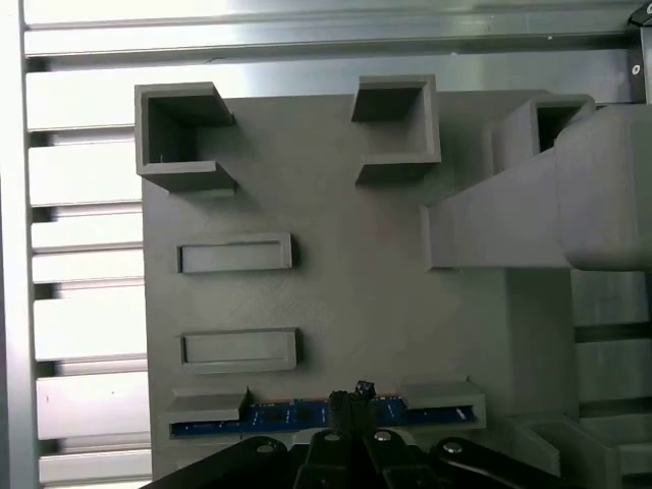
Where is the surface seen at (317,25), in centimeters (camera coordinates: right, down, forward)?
(-0.4, -11.8, 21.2)

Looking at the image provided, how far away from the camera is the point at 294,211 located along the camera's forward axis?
20.3cm

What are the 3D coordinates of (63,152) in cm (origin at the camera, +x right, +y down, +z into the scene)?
(-13.6, -5.1, 20.8)

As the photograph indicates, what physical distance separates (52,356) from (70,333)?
15mm

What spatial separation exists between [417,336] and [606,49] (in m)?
0.187

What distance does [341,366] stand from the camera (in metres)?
0.201

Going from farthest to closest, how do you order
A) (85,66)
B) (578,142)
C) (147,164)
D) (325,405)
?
(85,66), (325,405), (147,164), (578,142)

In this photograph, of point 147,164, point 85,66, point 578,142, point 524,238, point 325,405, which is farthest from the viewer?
point 85,66

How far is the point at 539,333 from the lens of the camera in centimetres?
20.5

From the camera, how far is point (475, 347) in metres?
0.203

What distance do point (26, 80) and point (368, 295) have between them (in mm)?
210

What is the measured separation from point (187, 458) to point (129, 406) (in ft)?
0.131

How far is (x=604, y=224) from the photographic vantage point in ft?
0.227

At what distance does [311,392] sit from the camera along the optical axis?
200mm

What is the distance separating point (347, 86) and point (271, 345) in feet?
0.451

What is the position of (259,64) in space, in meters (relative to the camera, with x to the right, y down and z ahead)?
(-0.034, -0.097, 0.210)

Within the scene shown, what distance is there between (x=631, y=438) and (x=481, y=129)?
182 mm

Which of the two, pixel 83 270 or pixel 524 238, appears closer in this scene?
pixel 524 238

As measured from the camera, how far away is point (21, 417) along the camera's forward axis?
0.202m

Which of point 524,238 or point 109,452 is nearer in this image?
point 524,238

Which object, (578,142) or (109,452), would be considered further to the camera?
(109,452)

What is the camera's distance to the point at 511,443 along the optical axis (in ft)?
0.644

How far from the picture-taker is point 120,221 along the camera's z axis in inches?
8.17
